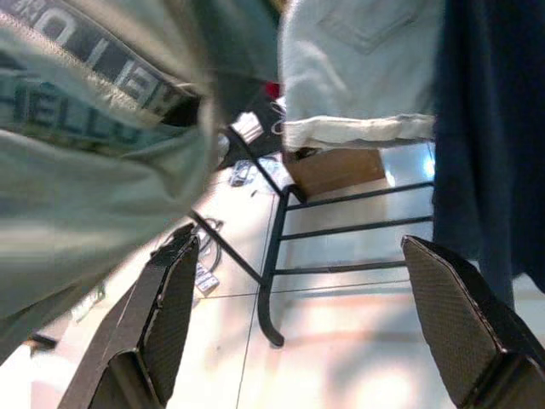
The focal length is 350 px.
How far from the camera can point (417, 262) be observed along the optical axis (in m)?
0.103

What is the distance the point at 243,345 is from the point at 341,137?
31.92 inches

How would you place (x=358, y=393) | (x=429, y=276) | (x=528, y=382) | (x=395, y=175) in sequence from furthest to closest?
(x=395, y=175)
(x=358, y=393)
(x=429, y=276)
(x=528, y=382)

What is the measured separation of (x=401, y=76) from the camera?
281 mm

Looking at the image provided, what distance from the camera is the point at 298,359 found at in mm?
843

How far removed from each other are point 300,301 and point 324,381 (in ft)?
0.696

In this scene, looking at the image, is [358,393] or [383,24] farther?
[358,393]

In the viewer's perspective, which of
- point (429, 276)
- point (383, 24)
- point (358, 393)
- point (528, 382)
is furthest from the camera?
point (358, 393)

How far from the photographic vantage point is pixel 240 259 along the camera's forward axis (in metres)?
0.803

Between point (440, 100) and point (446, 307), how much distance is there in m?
0.241

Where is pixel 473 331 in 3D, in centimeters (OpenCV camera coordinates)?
(4.3, 2.8, 7.4)

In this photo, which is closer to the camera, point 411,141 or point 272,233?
point 411,141

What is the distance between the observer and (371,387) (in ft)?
2.399

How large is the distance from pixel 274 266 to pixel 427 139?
2.147 feet

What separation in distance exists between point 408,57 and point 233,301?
91.0 centimetres

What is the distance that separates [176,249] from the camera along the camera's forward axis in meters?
0.095

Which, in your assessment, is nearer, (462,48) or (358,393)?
(462,48)

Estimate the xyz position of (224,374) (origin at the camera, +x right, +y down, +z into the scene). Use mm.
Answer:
(-127, 464, 917)

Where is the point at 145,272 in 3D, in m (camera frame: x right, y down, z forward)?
(-0.032, 0.018, 0.087)

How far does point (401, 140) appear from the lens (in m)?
0.298

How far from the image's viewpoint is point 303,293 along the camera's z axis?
3.105 feet

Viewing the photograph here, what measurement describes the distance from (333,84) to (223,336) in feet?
2.926

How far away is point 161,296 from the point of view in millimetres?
77
